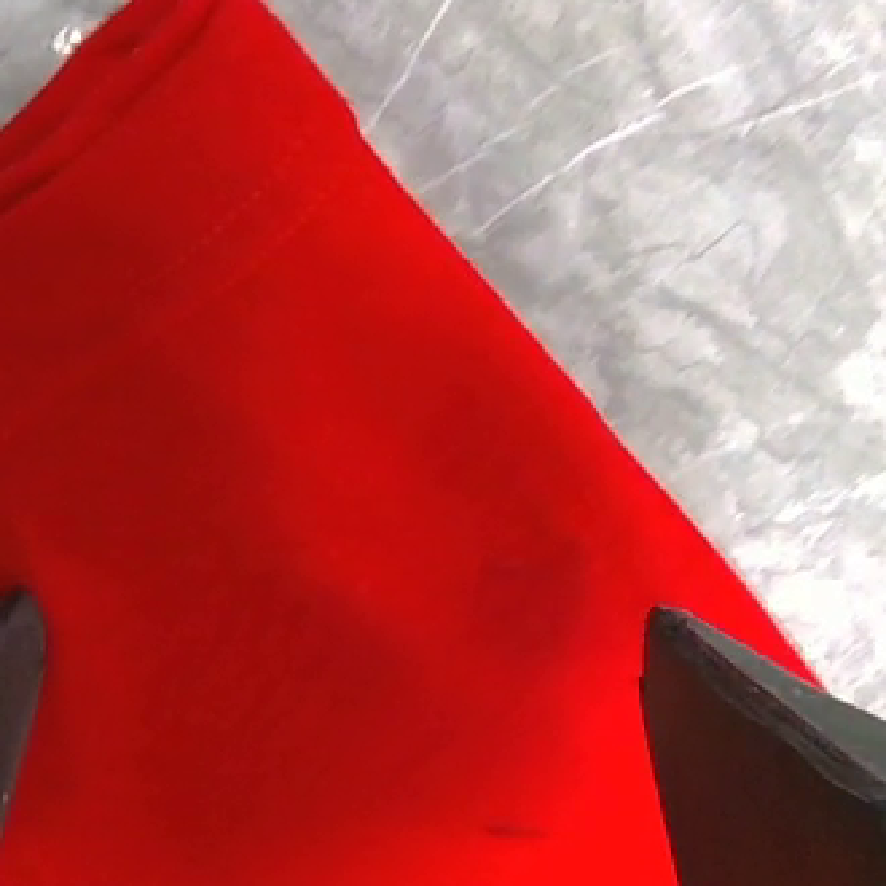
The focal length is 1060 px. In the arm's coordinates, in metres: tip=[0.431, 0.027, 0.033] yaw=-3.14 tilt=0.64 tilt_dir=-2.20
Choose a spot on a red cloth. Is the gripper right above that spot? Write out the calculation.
Red cloth: pixel (336, 876)
Spot straight below the gripper: (309, 592)
Offset right in the image ≈ 0.005 m
Offset up in the image ≈ -0.056 m
Image right, in the arm's axes = (cos(yaw), sin(yaw)) = (cos(-3.14), sin(-3.14)) = (-1.000, -0.002)
Image up, in the arm's axes = (-sin(yaw), cos(yaw)) = (0.002, -1.000)
Move = offset right × image right + offset up × image up = 0.005 × (-1.000, -0.002) + (-0.056) × (0.002, -1.000) = (-0.005, 0.056) m
New position = tip + move = (0.431, 0.027) + (-0.005, 0.056) = (0.426, 0.083) m
Distance to move = √((-0.005)² + 0.056²) = 0.056 m
Lined up (within 0.02 m)? 0.056 ≥ 0.02, so no
